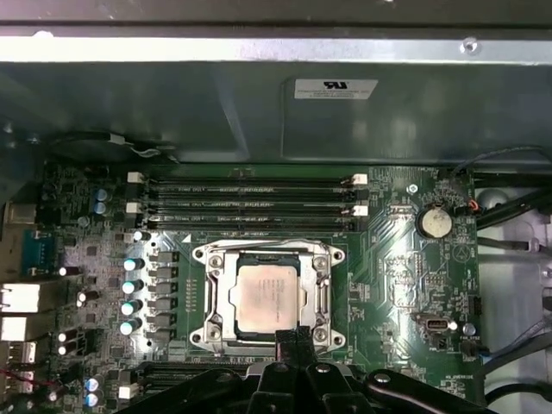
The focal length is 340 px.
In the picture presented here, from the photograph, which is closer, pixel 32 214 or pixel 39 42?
pixel 39 42

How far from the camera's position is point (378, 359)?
225 millimetres

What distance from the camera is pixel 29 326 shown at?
205 mm

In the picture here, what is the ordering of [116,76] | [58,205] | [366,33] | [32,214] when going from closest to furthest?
[366,33]
[116,76]
[32,214]
[58,205]

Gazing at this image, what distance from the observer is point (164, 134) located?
0.188 metres

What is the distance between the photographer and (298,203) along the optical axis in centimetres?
23.5

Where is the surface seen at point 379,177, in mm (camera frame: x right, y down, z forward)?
(73, -23, 238)

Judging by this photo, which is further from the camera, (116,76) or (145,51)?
(116,76)

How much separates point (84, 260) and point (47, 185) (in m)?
0.058

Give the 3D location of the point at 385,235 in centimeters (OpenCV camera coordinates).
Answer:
(7.6, 1.7, 23.4)

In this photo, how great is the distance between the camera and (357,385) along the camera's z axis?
108mm

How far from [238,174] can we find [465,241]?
16.3cm

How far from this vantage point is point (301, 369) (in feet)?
0.388

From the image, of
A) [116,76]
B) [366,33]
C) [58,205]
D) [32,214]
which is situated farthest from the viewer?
[58,205]

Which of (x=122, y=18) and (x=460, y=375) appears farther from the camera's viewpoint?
(x=460, y=375)

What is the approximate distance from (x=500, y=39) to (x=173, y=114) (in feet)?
0.412

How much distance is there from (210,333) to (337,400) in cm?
14.6

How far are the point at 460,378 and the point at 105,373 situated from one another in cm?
23.5

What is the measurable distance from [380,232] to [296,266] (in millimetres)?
63

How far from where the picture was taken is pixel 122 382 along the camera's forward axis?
20.8 cm

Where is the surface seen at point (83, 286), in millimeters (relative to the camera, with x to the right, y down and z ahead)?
(-130, 52, 231)

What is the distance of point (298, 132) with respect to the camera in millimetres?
181

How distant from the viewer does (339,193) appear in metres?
0.232
